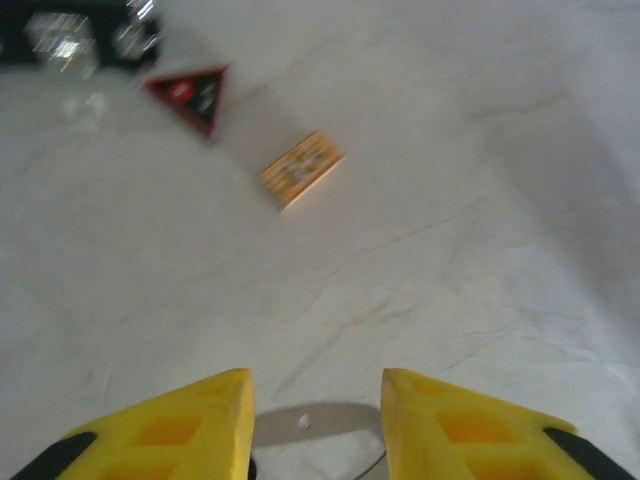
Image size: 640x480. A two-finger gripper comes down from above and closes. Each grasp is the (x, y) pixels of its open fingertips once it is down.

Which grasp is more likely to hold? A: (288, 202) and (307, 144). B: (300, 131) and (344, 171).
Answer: B

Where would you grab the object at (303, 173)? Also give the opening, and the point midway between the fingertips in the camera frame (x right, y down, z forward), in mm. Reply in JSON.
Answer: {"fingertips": [[274, 147], [322, 198]], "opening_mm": 50, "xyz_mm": [-11, -49, 280]}

